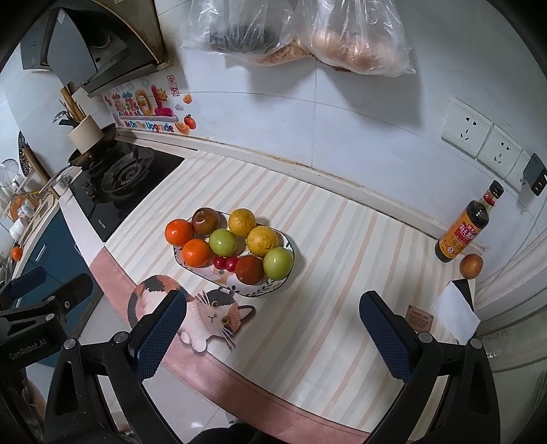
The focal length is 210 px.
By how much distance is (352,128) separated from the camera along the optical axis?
0.383 m

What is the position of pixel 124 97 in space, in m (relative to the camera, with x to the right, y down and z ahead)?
(-0.699, -0.640, 0.660)

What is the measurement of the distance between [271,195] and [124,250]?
0.442m

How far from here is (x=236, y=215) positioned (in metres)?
0.422

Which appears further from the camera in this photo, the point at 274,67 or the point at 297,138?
the point at 297,138

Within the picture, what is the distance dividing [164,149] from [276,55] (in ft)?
2.124

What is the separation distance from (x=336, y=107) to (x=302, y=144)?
14.3 cm

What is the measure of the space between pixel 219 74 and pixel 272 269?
490 mm

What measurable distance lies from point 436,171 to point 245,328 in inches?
19.81

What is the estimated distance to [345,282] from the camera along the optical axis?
40.6cm

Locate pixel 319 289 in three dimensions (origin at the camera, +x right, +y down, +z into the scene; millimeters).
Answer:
(94, 114, 403)

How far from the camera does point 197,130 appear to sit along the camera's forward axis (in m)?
0.644

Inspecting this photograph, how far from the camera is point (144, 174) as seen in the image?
62.6cm

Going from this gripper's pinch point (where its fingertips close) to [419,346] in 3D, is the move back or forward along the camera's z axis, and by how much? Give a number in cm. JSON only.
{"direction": "back", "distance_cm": 6.9}

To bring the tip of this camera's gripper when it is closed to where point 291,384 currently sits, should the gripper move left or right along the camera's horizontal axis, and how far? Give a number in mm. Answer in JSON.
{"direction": "right", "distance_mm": 33}

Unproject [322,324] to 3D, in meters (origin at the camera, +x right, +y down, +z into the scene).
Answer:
(0.096, 0.174, 0.363)

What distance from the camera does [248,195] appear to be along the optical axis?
55.7 cm

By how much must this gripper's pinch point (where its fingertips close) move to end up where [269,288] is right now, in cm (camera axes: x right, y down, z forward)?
(-0.6, 6.9, 26.1)

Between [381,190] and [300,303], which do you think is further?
[381,190]

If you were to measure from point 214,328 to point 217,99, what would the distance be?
0.569 meters

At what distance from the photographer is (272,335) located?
1.178ft

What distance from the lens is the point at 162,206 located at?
1.849 feet

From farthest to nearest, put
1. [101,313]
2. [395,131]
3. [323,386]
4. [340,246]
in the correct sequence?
[101,313] → [340,246] → [395,131] → [323,386]

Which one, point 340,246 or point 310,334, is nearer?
point 310,334

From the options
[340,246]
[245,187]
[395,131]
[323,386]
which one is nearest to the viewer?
[323,386]

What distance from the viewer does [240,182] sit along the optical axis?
0.587 metres

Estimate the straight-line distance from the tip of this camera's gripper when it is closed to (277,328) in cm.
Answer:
27.8
